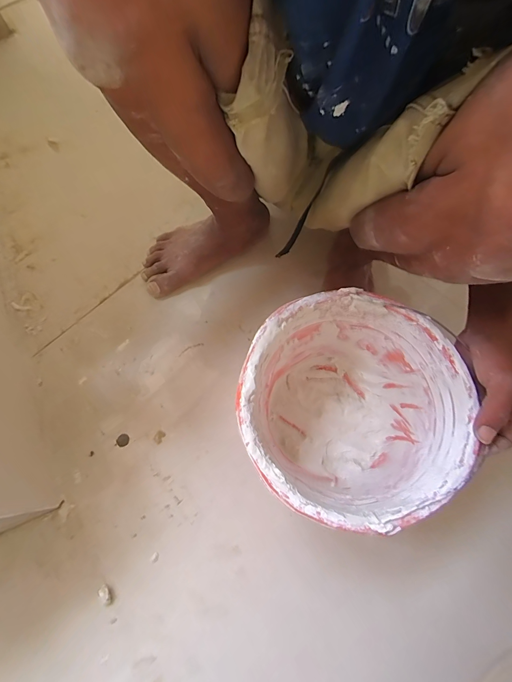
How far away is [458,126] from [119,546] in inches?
20.83

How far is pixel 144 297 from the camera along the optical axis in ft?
1.704

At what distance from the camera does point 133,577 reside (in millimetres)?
386

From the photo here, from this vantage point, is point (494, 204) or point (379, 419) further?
point (379, 419)

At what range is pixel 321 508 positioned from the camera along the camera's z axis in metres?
0.285

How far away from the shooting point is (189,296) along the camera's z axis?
0.526 meters

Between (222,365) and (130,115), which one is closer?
(130,115)

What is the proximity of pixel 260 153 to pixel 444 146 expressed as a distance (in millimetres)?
176

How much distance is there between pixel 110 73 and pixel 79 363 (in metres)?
0.385

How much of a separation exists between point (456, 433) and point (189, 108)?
1.262ft

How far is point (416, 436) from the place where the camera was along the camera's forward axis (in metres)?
0.380

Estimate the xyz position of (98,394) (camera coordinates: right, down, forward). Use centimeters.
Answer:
(-23.2, 7.8, 46.2)

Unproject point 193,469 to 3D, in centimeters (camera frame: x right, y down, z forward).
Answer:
(-8.6, 17.6, 42.9)

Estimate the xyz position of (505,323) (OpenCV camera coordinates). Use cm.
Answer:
(27.1, -1.9, 34.1)

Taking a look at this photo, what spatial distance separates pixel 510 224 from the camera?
162 mm

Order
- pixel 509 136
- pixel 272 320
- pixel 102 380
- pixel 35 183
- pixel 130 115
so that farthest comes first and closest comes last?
pixel 35 183
pixel 102 380
pixel 272 320
pixel 130 115
pixel 509 136

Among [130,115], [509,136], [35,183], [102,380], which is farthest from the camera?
[35,183]

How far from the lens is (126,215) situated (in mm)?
586

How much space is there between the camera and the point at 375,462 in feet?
1.345

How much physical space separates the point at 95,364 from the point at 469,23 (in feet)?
1.691

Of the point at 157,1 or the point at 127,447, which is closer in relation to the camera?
the point at 157,1

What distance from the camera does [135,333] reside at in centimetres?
49.9

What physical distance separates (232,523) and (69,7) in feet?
1.572
